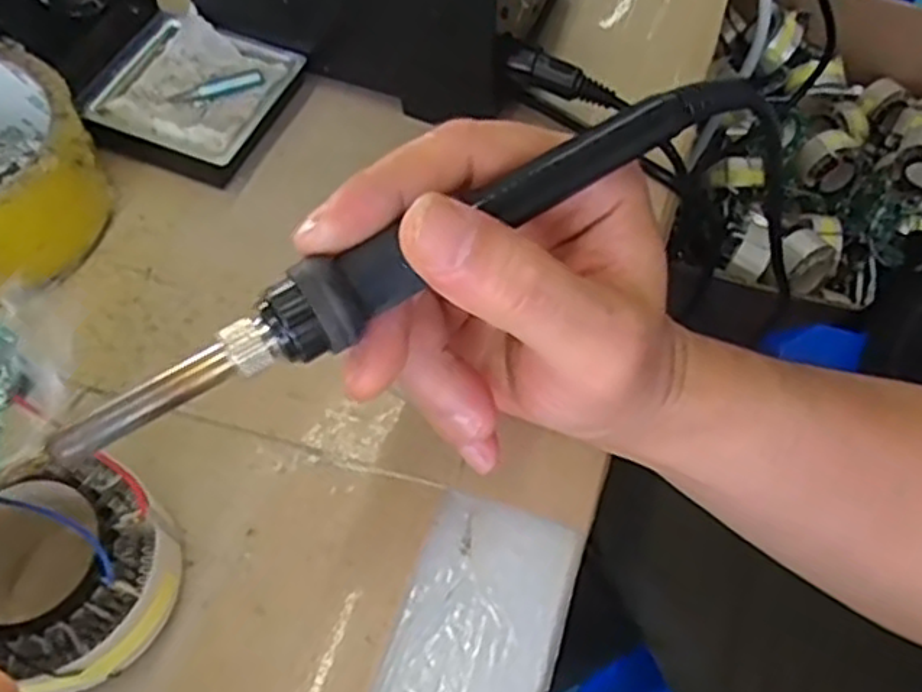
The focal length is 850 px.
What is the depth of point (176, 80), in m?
0.347
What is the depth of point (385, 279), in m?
0.196
